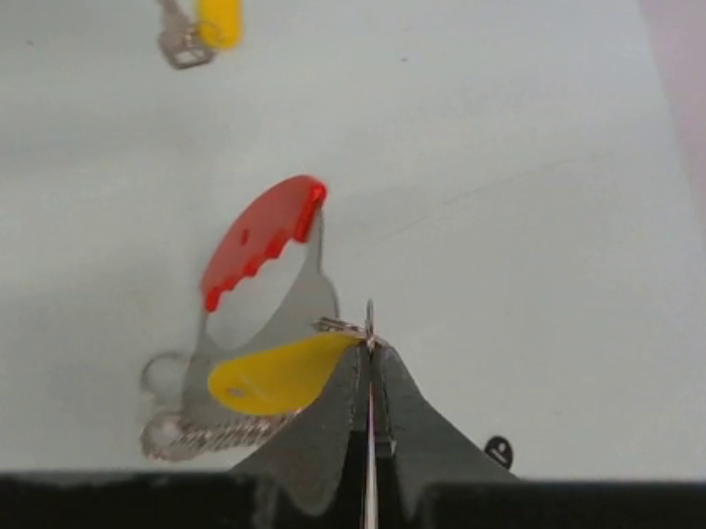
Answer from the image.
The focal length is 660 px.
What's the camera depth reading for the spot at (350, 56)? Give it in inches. 14.8
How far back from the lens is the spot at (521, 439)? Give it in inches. 15.9
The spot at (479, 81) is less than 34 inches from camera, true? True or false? True
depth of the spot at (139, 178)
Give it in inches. 11.9
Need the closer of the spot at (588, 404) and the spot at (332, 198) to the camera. spot at (332, 198)
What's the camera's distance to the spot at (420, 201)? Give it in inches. 15.3
